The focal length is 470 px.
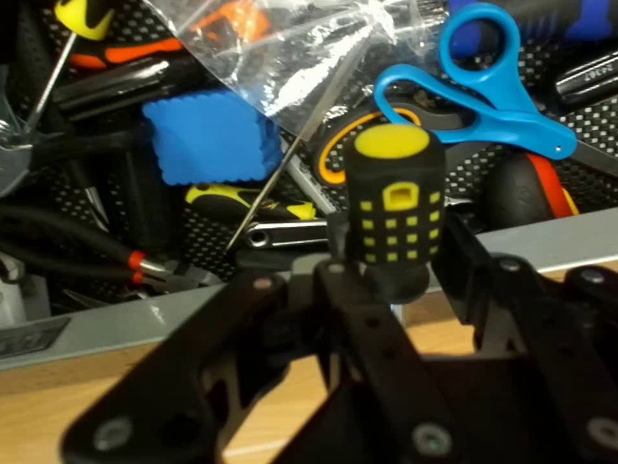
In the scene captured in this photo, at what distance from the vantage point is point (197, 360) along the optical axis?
0.305 ft

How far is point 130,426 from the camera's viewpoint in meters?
0.078

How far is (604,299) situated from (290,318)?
0.247ft

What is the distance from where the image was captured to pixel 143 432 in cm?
7.7

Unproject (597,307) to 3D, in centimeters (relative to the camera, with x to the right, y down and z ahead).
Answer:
(6.9, 1.8, 11.0)

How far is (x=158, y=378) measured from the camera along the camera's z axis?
8.8 centimetres

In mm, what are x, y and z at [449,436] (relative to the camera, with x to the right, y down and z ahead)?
(20, 30, 68)

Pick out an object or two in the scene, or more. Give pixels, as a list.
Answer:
- blue block [213,138]
- clear plastic bag [300,58]

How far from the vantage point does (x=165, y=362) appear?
0.304ft

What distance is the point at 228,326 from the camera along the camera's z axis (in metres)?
0.103

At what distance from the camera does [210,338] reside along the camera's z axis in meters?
0.100

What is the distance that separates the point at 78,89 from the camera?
0.881 ft
